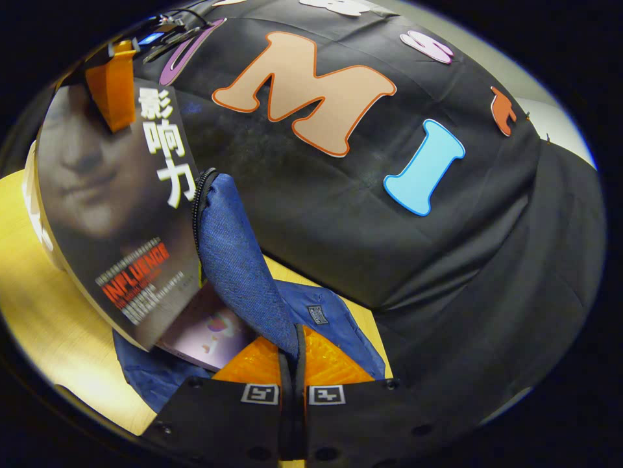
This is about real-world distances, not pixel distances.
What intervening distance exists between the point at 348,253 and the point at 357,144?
1.100ft

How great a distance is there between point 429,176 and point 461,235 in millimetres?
262

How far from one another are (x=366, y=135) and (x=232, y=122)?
331 millimetres

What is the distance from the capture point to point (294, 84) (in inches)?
14.33

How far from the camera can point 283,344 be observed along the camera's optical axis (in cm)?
9.4

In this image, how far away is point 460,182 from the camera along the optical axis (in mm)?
488

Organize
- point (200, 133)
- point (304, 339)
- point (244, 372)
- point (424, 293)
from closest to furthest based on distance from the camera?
point (244, 372), point (304, 339), point (200, 133), point (424, 293)

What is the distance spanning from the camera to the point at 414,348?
67.1cm

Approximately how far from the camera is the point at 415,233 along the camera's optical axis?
0.558 meters

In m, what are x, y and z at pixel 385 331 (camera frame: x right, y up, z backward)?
(0.315, -0.456, -0.737)

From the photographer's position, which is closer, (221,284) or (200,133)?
(221,284)

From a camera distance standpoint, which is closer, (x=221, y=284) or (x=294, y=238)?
(x=221, y=284)

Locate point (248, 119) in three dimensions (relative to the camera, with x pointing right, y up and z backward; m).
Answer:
(-0.145, 0.317, -0.414)

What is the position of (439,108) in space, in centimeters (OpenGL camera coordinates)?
(37.3, 40.5, -40.1)

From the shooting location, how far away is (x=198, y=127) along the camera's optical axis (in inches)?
16.32

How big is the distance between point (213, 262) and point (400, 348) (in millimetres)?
960

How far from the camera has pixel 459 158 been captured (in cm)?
46.0

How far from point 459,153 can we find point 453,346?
762 millimetres

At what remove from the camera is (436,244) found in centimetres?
57.2

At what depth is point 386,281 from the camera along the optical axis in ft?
2.082

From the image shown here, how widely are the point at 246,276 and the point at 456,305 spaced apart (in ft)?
2.838

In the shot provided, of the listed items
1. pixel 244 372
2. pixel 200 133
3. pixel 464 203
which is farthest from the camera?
pixel 464 203

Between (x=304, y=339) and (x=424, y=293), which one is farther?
(x=424, y=293)
